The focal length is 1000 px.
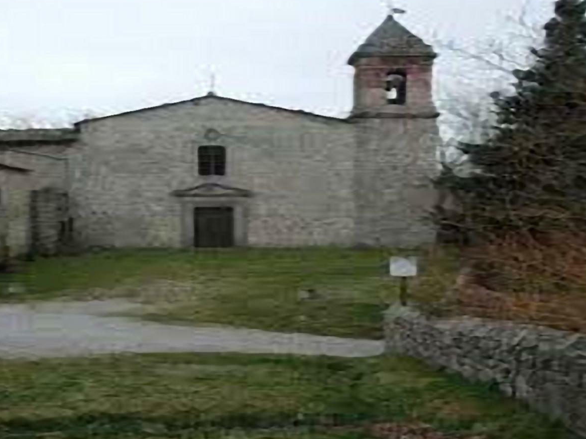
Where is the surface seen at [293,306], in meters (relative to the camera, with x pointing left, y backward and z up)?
(-0.01, -13.45, -1.17)

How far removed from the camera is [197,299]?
477 inches

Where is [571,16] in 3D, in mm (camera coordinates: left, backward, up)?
(-2432, -8711, 1774)

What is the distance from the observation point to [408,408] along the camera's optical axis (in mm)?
6016

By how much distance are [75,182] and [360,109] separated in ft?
27.7

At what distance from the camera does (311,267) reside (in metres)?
19.6

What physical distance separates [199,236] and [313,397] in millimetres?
20848

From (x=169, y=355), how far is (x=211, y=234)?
1903cm

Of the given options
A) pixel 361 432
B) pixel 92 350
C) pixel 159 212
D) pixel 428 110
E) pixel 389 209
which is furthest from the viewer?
pixel 159 212

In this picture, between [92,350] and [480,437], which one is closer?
[480,437]

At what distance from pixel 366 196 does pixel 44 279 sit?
885 inches

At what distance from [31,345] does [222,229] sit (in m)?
23.3

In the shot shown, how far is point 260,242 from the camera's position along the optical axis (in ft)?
86.2

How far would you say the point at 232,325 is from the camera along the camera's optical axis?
1173cm

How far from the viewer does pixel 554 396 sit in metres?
5.75

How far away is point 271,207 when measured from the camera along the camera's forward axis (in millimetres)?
26992

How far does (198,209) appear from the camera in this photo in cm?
2722

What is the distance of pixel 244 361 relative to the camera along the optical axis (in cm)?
796

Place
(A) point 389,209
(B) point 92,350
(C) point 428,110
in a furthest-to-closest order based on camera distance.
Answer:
(A) point 389,209, (C) point 428,110, (B) point 92,350

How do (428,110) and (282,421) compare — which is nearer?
(282,421)

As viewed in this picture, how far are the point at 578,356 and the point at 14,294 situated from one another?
4.02m

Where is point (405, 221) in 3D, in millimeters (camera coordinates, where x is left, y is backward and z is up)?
(-2185, -19385, -29)

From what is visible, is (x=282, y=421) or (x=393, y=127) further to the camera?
(x=393, y=127)
